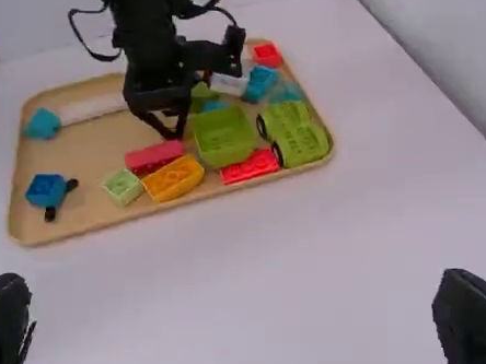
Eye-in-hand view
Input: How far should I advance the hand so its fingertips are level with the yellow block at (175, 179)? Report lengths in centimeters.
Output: 33.1 centimeters
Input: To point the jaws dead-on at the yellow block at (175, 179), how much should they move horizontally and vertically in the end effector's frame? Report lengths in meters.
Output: 0.063 meters to the left, 0.172 meters down
